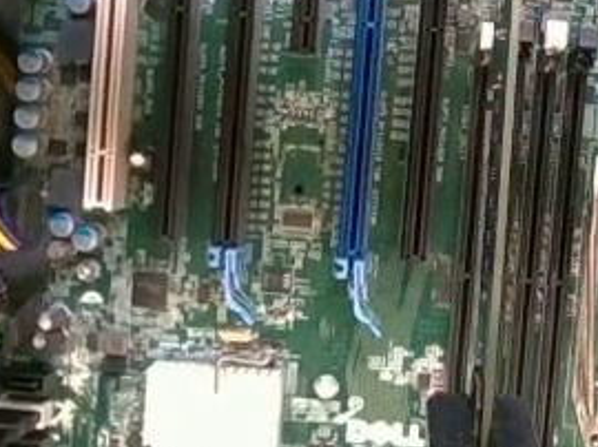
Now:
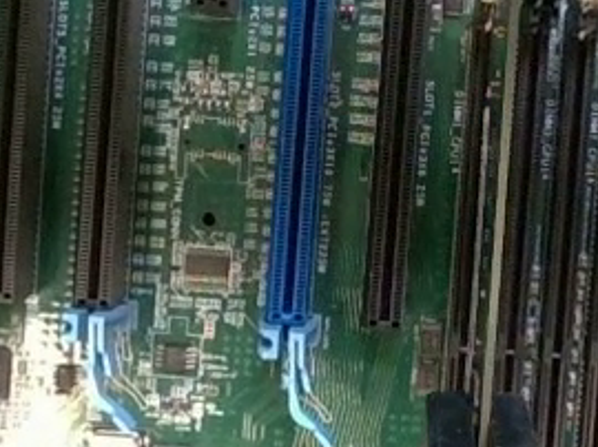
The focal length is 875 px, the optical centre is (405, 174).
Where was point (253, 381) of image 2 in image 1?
[327, 297]
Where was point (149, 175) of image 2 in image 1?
[259, 160]
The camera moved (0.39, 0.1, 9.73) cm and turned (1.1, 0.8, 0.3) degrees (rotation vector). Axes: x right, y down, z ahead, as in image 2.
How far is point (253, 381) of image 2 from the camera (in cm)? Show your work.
In image 1: (327, 297)
Lens distortion: small
With the camera's turn undone = (327, 297) rotated by (-1.1, -0.8, -0.3) degrees = (315, 315)
Disparity in y = 315 − 381 = -66 px
Pixels from centre = 315 − 174 = 141 px
Depth = (focal length × move down − pixels from centre × move ahead) / disparity = (875 × 0.1 − 141 × 9.73) / (-66) = (87.5 − 1371.93) / (-66) = -1284.43 / (-66) = 19.5 cm
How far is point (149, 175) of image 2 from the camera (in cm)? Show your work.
In image 1: (259, 160)
Lens distortion: small
With the camera's turn undone = (259, 160) rotated by (-1.1, -0.8, -0.3) degrees = (246, 178)
Disparity in x = 246 − 149 = 97 px
Pixels from centre = 246 − 405 = -159 px
Depth = (focal length × move right − pixels from centre × move ahead) / disparity = (875 × 0.39 − (-159) × 9.73) / 97 = (341.25 − (-1547.07)) / 97 = 1888.32 / 97 = 19.5 cm
